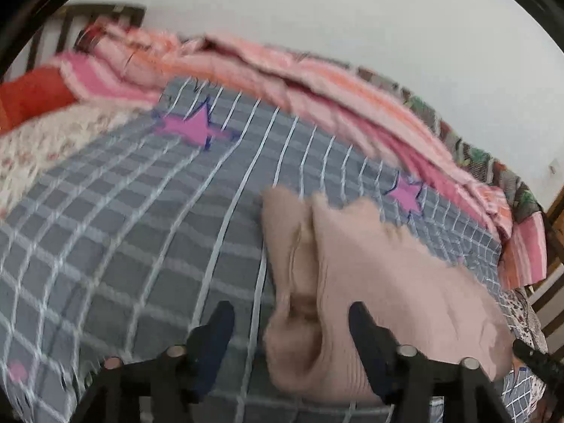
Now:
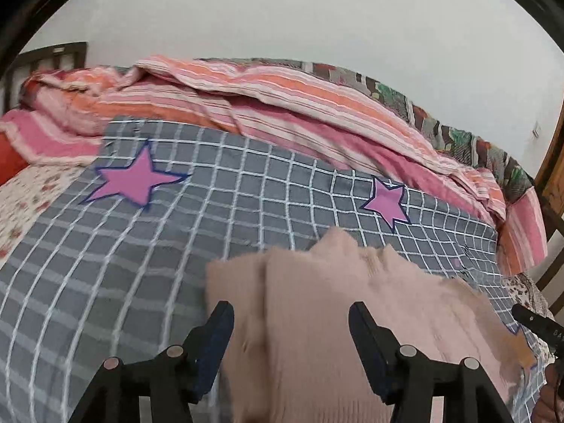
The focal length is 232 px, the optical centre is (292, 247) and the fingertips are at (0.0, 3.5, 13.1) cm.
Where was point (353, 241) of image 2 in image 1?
[377, 212]
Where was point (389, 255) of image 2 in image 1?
[405, 233]
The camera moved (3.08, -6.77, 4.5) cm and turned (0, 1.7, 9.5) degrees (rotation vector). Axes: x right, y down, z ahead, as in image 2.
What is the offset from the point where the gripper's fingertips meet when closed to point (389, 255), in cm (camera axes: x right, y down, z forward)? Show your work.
Same point in image 1: (405, 233)
Lens distortion: too large to triangulate
Depth by eye ≈ 33.0 cm
Right of the camera ≈ 14.7 cm
Down from the camera ≈ 1.3 cm
From the fingertips = (right, down, depth) − fingertips = (14.7, 1.3, 33.0) − (0.0, 3.5, 13.1) = (14.7, -2.2, 19.9) cm
Would the fingertips close on that exact spot? no
